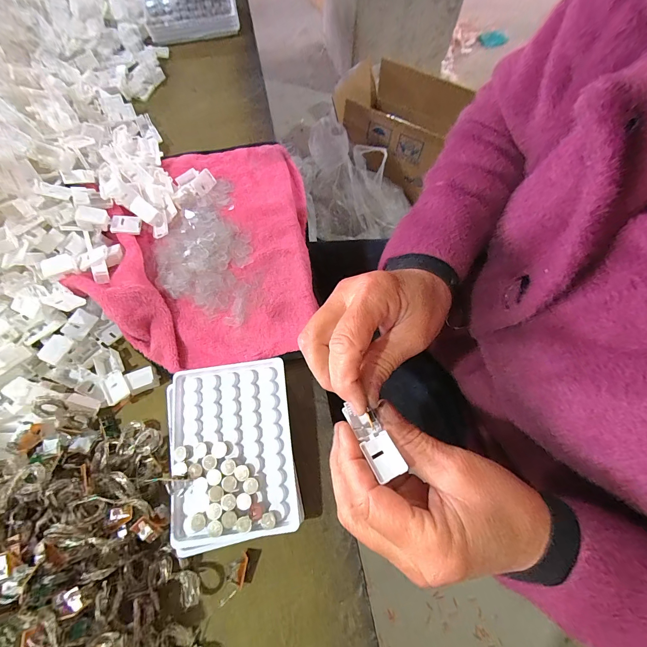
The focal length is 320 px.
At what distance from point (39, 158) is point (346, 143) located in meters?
0.989

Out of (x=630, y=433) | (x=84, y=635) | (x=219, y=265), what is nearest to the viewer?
(x=630, y=433)

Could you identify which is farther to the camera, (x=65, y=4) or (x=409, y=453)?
(x=65, y=4)

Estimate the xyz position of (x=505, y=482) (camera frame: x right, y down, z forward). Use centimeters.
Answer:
(10.4, 9.1, 18.4)

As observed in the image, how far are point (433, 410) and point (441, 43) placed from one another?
1976 millimetres

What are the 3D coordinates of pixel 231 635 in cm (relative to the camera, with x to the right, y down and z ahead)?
(-6.7, 22.6, 23.1)

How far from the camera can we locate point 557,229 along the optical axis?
222mm

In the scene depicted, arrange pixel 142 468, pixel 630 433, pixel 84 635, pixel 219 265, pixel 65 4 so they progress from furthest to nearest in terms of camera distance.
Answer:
pixel 65 4 → pixel 219 265 → pixel 142 468 → pixel 84 635 → pixel 630 433

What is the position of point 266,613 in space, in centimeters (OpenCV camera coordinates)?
(-4.2, 21.4, 23.5)

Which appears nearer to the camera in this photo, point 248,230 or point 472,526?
point 472,526

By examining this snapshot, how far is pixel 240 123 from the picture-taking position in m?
0.427

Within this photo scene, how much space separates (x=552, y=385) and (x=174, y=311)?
32.3 centimetres

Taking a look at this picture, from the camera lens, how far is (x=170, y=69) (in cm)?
45.2

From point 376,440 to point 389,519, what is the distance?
45mm

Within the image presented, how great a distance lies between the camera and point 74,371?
0.295 m

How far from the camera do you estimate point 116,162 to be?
13.12 inches

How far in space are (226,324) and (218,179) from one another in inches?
7.16

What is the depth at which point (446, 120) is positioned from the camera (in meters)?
1.240

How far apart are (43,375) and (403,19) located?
1.863 m

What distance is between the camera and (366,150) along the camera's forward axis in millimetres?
1089

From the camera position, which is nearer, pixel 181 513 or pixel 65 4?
pixel 181 513

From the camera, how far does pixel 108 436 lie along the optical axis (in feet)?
0.889

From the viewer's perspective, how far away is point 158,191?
33.7cm
